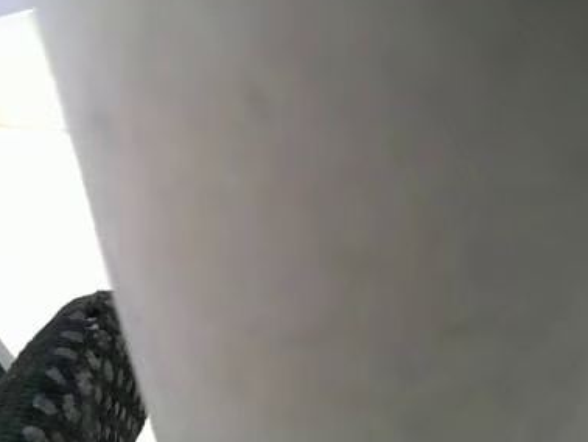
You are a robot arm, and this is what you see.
point (358, 237) camera depth = 46 millimetres
point (273, 235) camera depth = 47 millimetres
point (140, 176) camera depth = 51 millimetres
point (579, 36) camera depth = 40 millimetres
point (59, 340) camera depth = 72 millimetres
point (301, 193) camera depth = 45 millimetres
camera-to-point (10, 234) distance = 279 millimetres
